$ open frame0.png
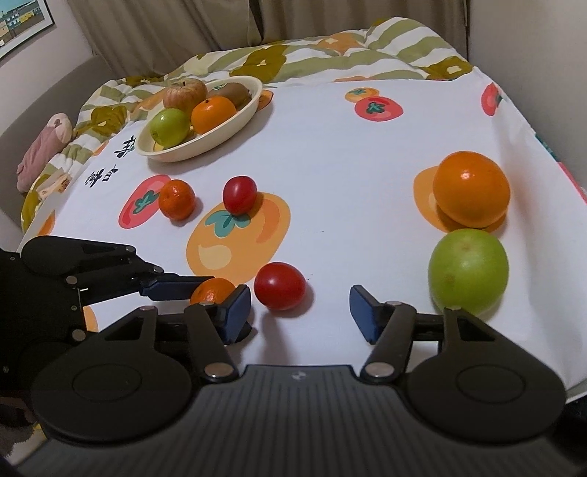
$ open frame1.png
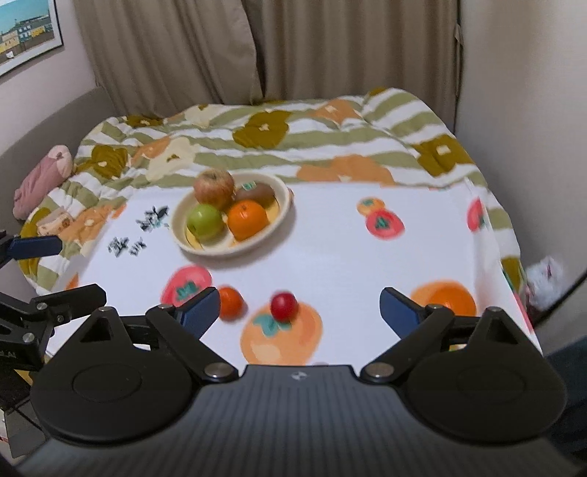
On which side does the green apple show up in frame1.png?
left
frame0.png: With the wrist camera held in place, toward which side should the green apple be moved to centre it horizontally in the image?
left
